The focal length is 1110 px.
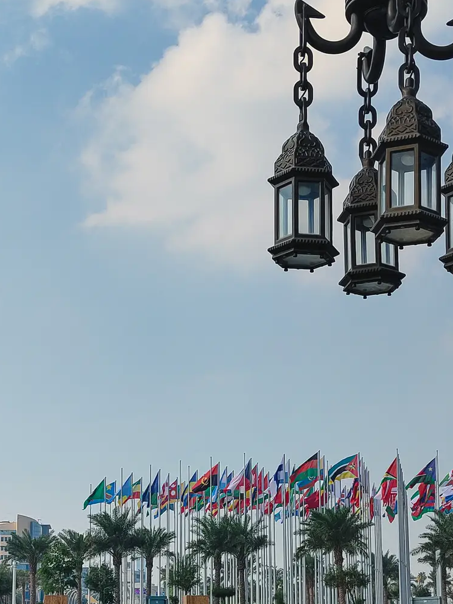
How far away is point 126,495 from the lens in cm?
6493

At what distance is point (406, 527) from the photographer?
6830cm

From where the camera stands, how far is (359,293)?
5.68 metres

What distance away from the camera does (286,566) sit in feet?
256

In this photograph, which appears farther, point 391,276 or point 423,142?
point 391,276

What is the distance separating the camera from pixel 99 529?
2878 inches

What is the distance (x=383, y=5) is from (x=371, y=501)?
71.1m

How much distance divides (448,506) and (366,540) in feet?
29.9

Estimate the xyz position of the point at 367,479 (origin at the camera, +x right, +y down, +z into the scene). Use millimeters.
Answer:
(9430, 11911, 73720)

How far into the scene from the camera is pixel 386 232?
4536mm

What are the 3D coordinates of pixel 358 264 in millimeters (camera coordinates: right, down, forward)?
(662, -183, 5591)

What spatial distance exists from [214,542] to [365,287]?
71.1 meters

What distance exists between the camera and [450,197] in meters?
4.84

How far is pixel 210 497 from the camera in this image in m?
71.0

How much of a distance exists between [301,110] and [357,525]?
68.1 meters

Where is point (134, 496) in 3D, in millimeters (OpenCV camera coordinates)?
(-5584, 11804, 66404)

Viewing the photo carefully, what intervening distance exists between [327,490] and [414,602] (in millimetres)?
8906

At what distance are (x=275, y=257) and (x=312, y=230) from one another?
213 mm

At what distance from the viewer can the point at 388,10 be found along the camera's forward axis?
16.2ft

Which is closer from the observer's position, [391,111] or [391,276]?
[391,111]
